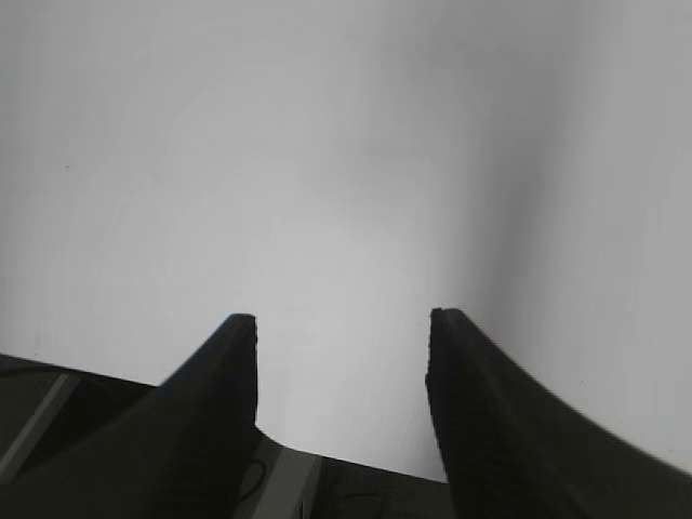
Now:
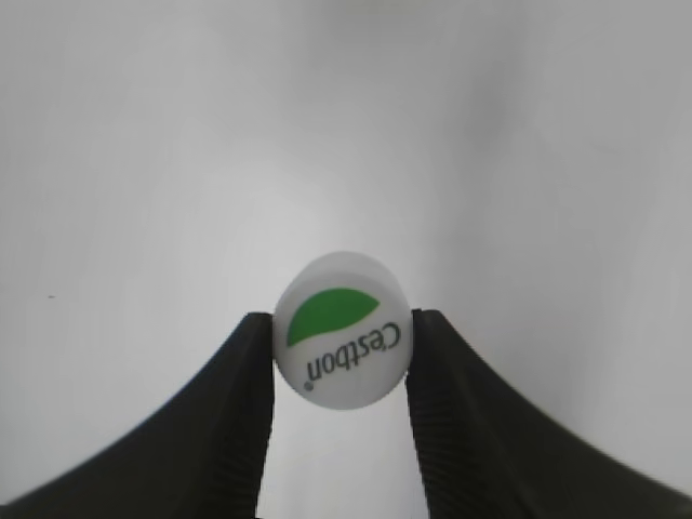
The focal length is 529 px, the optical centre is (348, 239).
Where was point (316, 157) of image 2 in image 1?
[292, 52]
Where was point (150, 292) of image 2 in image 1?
[145, 160]
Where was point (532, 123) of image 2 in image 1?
[474, 36]
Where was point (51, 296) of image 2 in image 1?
[65, 156]
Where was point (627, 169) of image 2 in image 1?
[555, 81]
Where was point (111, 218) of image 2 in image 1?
[122, 92]
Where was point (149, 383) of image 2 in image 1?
[134, 243]
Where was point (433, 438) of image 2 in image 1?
on the gripper
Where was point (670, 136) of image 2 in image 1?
[593, 55]
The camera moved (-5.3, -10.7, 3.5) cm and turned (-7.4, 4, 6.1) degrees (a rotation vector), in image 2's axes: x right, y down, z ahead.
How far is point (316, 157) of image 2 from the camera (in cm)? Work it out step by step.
Match in image 1: (292, 52)
Lens distortion: small
With the camera's turn undone = (292, 52) rotated by (7.4, -4, -6.1) degrees = (225, -22)
Disparity in y = -22 - 157 = -179 px
Pixels from centre = -22 - 239 = -261 px
Depth = (focal length × move down - pixels from centre × move ahead) / disparity = (529 × (-10.7) - (-261) × 3.5) / (-179) = (-5660.3 - (-913.5)) / (-179) = -4746.8 / (-179) = 26.5 cm
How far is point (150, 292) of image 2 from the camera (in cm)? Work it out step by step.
Match in image 1: (145, 160)
Lens distortion: small
With the camera's turn undone = (145, 160) rotated by (7.4, -4, -6.1) degrees = (84, 111)
Disparity in y = 111 - 292 = -181 px
Pixels from centre = 111 - 239 = -128 px
Depth = (focal length × move down - pixels from centre × move ahead) / disparity = (529 × (-10.7) - (-128) × 3.5) / (-181) = (-5660.3 - (-448)) / (-181) = -5212.3 / (-181) = 28.8 cm
